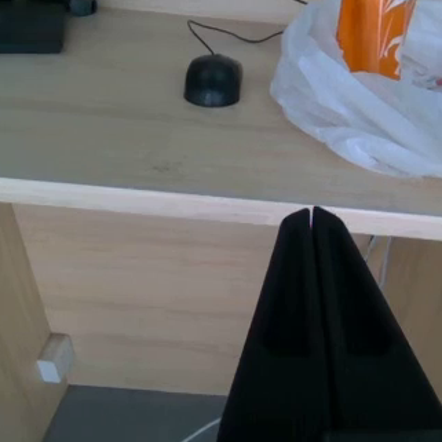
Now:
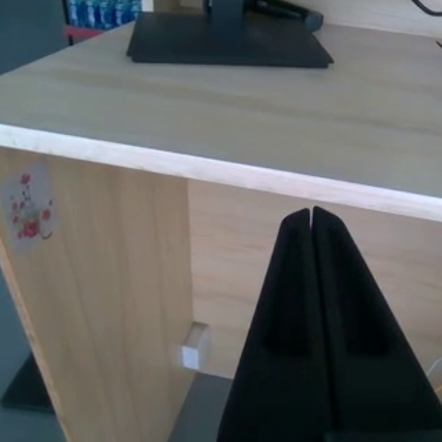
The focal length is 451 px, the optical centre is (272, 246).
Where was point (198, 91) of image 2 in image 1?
out of view
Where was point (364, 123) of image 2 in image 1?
[40, 109]
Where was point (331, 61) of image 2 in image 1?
[61, 44]
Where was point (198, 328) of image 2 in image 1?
[56, 339]
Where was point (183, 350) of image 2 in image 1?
[39, 364]
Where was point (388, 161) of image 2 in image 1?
[29, 147]
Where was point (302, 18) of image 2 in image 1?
[67, 2]
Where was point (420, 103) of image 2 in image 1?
[127, 86]
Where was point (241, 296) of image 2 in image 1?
[95, 301]
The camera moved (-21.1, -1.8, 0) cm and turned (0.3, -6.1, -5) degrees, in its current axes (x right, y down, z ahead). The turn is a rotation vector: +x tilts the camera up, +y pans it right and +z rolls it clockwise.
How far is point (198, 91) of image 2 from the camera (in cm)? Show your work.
Same point in image 1: out of view, so can't triangulate
Depth ~ 40.5 cm
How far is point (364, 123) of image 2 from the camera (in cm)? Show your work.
Same point in image 1: (40, 109)
Lens distortion: small
Without the rotation = (40, 109) rotated by (-0.3, 6.1, 5) degrees = (110, 101)
Shift in x = 110 - 364 = -254 px
Pixels from centre = 110 - 272 = -162 px
Depth = (focal length * move right - pixels from centre * move ahead) / shift = (451 * (-21.1) - (-162) * 0) / (-254) = (-9516.1 - 0) / (-254) = -9516.1 / (-254) = 37.5 cm
